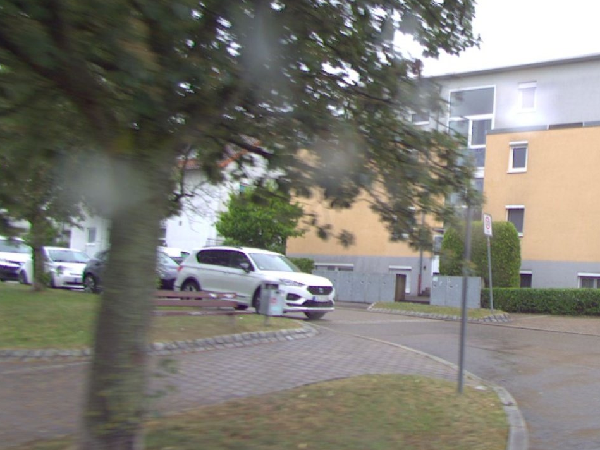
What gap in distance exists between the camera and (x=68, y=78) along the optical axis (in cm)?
392

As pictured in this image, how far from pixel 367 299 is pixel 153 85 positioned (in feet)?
69.7

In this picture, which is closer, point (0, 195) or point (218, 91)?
point (218, 91)

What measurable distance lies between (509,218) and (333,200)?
75.5 feet

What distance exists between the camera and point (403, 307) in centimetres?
1925

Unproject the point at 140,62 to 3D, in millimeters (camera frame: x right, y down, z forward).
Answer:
(-703, -708, 3109)

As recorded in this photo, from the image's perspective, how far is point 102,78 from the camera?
3.99 m

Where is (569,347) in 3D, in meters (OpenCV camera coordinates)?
(5.05, 2.20, 11.03)

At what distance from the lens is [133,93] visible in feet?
12.3

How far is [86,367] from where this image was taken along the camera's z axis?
8.22 m

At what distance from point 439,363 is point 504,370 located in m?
0.96

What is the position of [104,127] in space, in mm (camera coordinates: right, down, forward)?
(-1118, -541, 4017)

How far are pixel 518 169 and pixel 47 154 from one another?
955 inches

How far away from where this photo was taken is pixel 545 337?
41.7 feet

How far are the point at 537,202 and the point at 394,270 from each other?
701cm

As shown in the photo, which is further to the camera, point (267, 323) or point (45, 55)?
point (267, 323)

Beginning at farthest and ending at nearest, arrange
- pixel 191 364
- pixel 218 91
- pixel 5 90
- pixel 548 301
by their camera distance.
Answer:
pixel 548 301
pixel 191 364
pixel 5 90
pixel 218 91

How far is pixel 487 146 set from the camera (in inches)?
1072

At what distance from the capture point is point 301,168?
4827mm

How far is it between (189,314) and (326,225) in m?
7.53

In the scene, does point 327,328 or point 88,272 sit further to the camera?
point 88,272

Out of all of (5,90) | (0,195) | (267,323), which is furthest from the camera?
(267,323)

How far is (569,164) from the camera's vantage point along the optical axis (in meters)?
24.8
